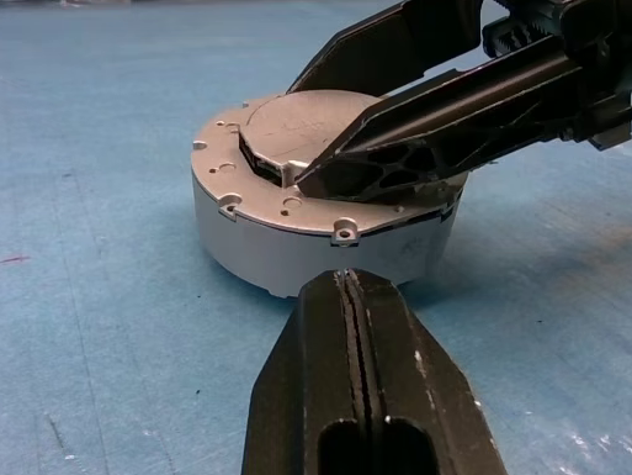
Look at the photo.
farther from camera: the spot at (179,421) or the spot at (127,125)?

That would be the spot at (127,125).

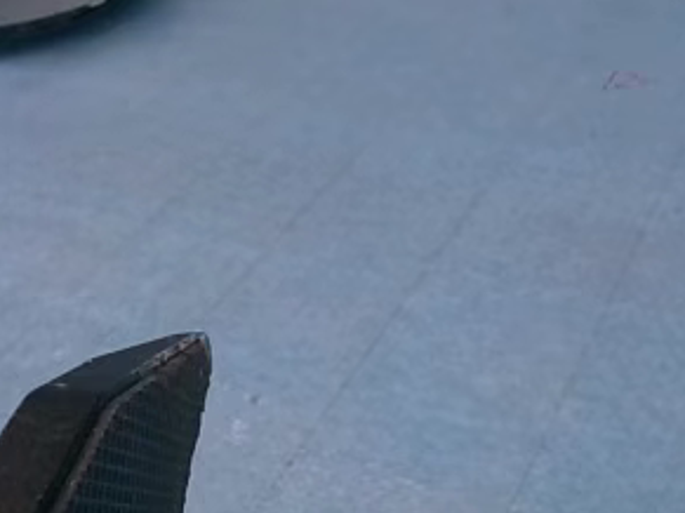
farther from camera: the spot at (486,168) or the spot at (104,471)?

That would be the spot at (486,168).

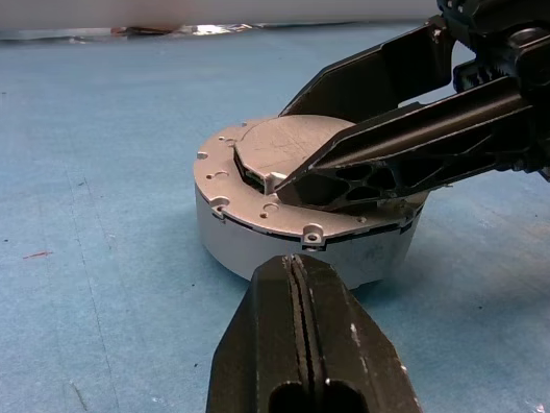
farther from camera: the spot at (329,83) or the spot at (211,173)?

That would be the spot at (329,83).

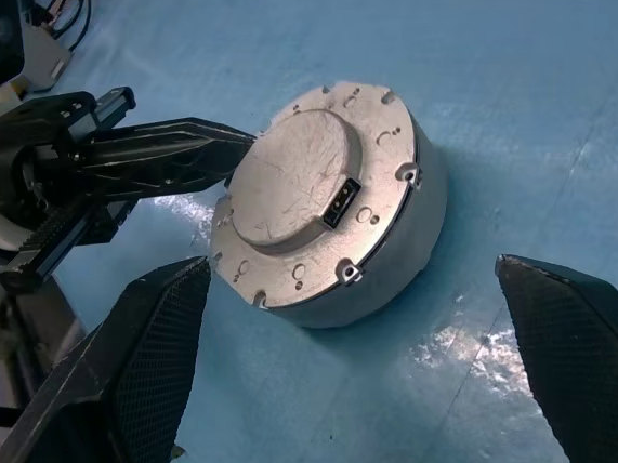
farther from camera: the spot at (166,267) or the spot at (31,275)?

That would be the spot at (31,275).

